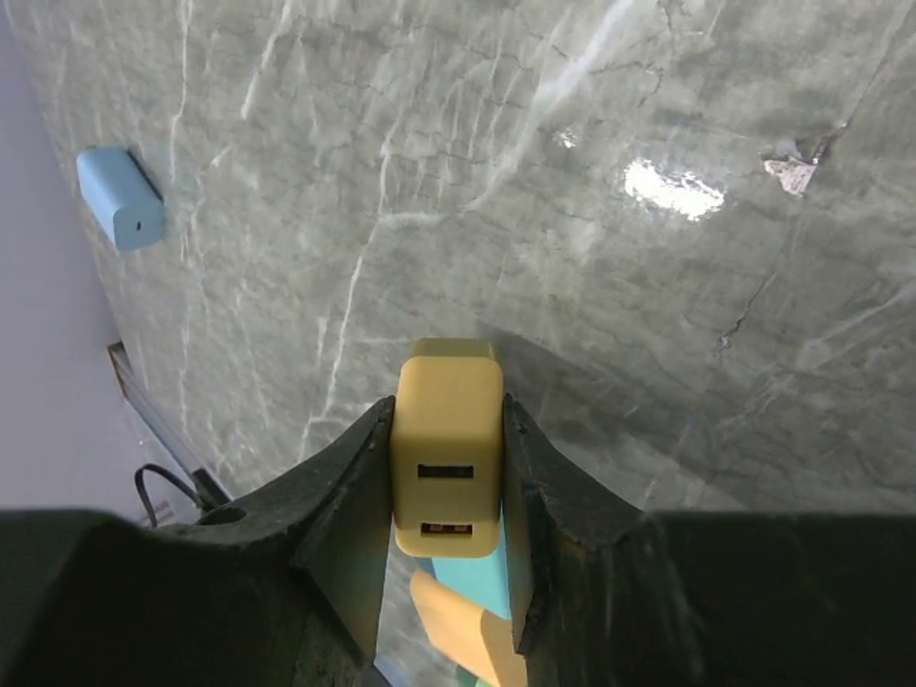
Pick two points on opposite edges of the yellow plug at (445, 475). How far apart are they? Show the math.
True size ≈ 5.5 cm
Opposite edges: (444, 555), (447, 339)
Size in pixels = √((447 - 444)² + (555 - 339)²) = 216 px
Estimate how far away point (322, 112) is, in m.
0.181
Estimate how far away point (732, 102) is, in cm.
9.9
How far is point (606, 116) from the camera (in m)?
0.116
